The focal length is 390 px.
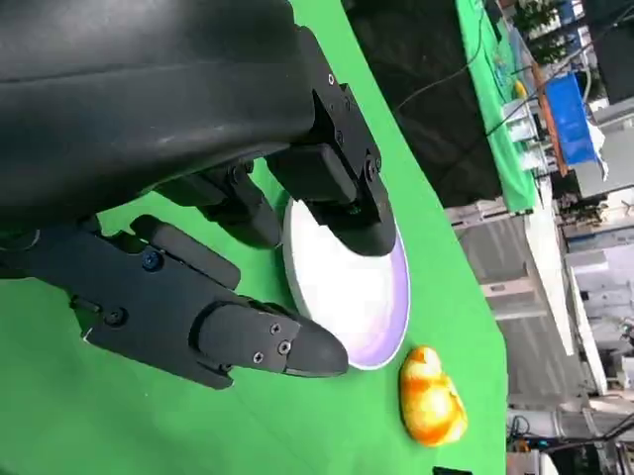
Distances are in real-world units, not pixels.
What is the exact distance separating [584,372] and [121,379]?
355.8 cm

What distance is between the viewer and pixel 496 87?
99.2 centimetres

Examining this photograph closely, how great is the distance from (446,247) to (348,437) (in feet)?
1.348

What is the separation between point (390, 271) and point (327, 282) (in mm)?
111

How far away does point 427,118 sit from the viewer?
1028 millimetres

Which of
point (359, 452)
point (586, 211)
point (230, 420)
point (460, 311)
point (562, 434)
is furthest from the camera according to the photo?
point (586, 211)

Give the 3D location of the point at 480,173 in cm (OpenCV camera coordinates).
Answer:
(43.5, -18.1, 106.8)

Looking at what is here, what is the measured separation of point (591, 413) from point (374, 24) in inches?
97.90

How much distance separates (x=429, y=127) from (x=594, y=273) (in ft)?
20.305

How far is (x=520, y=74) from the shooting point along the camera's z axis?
1.297 m

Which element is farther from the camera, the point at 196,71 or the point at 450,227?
the point at 450,227

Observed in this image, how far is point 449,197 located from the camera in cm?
113.5

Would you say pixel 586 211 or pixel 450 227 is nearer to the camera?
pixel 450 227

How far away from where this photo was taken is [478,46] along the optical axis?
0.924 meters

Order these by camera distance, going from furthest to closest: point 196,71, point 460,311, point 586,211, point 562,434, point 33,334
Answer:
point 586,211
point 562,434
point 460,311
point 33,334
point 196,71

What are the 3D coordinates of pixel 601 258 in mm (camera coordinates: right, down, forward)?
(4210, 298, 5814)

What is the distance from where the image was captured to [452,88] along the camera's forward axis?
3.175ft

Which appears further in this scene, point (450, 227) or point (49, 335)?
point (450, 227)

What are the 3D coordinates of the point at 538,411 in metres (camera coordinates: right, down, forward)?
(1.384, 1.109, 2.473)

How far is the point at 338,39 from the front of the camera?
0.511 m

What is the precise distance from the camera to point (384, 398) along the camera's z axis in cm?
39.7

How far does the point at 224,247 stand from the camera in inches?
10.84

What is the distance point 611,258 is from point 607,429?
4.484 meters
